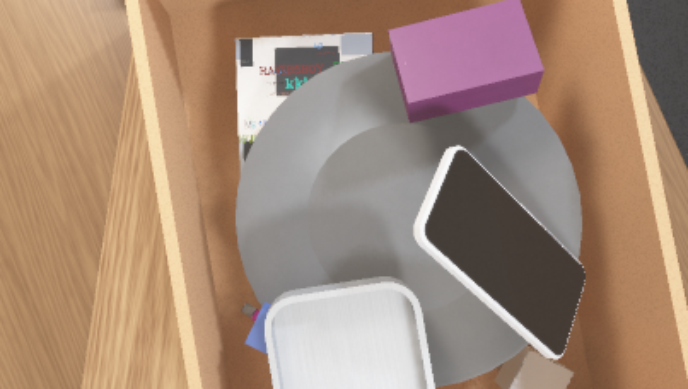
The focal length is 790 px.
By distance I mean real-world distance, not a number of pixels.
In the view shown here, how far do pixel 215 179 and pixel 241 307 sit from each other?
0.106 m

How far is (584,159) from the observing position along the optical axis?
583 mm

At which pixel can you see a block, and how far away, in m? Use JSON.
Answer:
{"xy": [465, 60], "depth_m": 0.494}

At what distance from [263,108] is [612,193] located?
0.809 ft

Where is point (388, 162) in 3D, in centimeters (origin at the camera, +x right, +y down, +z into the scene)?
(3.1, -2.3, 56.3)

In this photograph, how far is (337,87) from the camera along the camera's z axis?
548 millimetres

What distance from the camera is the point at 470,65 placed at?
493 millimetres

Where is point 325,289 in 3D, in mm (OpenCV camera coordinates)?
(-13, 62, 528)

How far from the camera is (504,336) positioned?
0.561m

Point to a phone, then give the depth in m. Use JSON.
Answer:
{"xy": [501, 251], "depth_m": 0.491}

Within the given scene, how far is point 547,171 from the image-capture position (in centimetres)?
54.4

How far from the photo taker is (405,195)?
0.565m

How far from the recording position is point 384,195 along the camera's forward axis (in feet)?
1.856

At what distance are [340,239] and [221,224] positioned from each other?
4.62 inches

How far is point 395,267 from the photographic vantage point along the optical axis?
572mm
